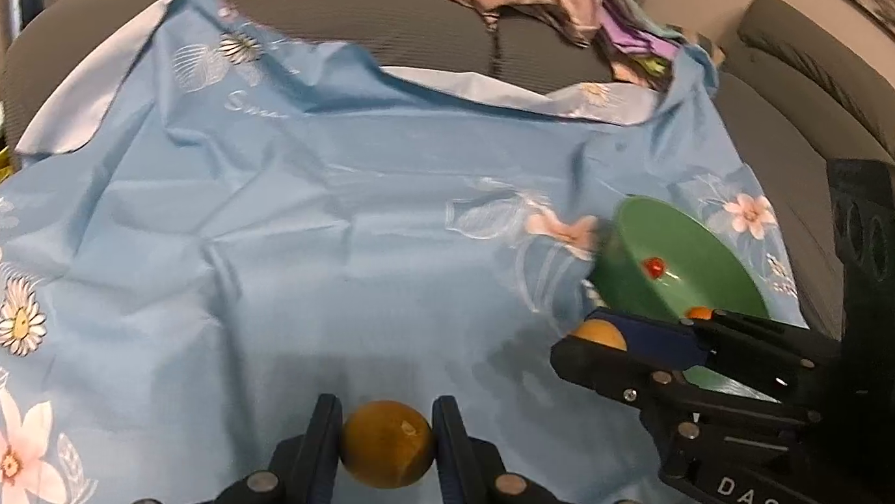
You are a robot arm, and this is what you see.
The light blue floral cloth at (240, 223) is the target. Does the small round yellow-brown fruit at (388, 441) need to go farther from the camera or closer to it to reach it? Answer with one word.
farther
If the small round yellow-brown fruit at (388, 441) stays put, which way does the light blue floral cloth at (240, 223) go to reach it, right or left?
right
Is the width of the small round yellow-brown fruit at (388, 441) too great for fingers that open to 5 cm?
no
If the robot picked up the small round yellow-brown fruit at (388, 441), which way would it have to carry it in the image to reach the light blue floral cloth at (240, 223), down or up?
up
